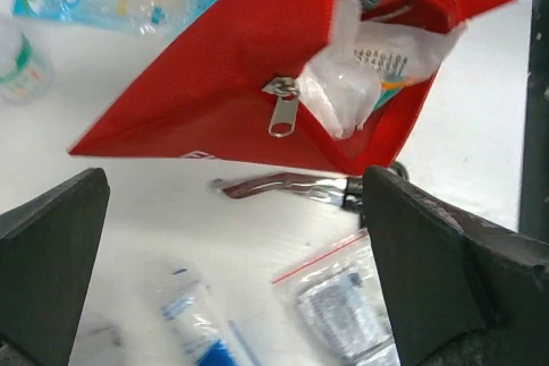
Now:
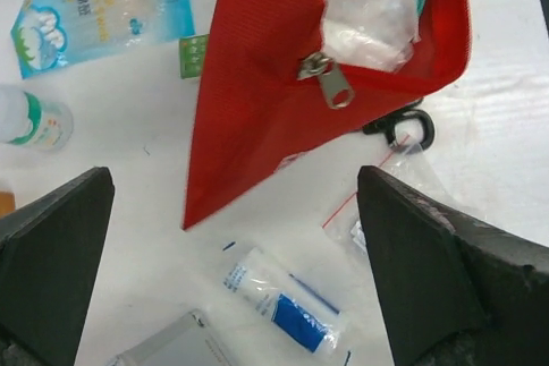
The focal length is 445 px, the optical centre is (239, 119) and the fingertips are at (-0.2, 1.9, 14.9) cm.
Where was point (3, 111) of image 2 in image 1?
out of view
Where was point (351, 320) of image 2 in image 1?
out of view
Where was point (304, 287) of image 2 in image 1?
[239, 339]
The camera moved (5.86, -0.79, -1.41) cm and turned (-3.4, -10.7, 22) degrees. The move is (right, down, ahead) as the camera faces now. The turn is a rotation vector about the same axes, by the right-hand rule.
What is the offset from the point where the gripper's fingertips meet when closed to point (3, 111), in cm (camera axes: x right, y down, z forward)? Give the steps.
Match in image 1: out of view, so can't triangulate
Depth ~ 32.1 cm
Right of the camera ~ -17.2 cm
Down from the camera ~ -0.6 cm
From the fingertips = (right, down, depth) - fingertips = (-17.2, -0.6, 32.1) - (-0.2, 1.9, 14.9) = (-17.0, -2.5, 17.2) cm
Between the fingers? no
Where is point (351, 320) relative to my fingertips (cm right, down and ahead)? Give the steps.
Match in image 1: out of view, so can't triangulate
Depth ~ 30.2 cm
Right of the camera ~ 7.6 cm
Down from the camera ~ 13.8 cm
From the fingertips = (right, down, depth) - fingertips = (7.6, 13.8, 30.2) - (-0.2, 1.9, 14.9) = (7.8, 11.9, 15.3) cm
Between the fingers? no
